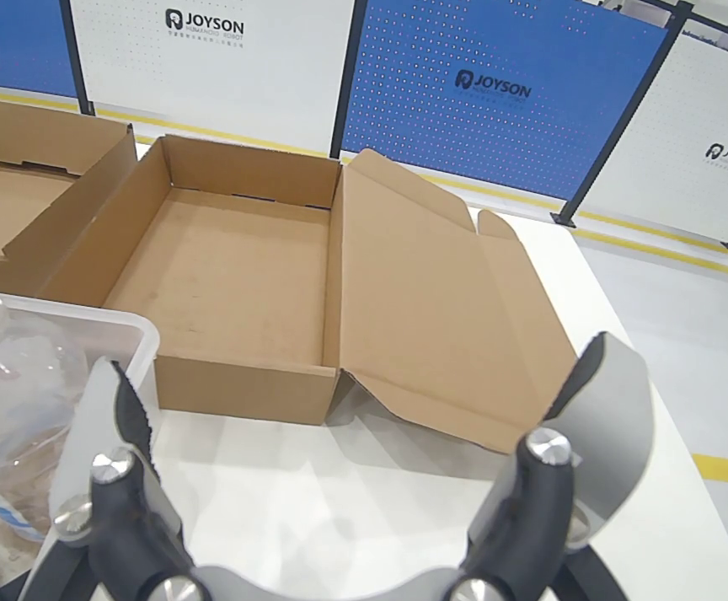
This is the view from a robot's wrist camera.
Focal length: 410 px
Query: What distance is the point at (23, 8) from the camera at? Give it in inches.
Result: 77.7 in
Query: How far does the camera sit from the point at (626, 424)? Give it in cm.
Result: 8.0 cm
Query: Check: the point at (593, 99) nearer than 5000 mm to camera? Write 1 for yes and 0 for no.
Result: 1
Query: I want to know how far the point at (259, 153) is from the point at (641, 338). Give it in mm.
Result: 1933 mm
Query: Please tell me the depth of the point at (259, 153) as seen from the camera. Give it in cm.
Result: 48.6 cm
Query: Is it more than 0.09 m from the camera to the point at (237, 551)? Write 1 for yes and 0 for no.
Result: 1
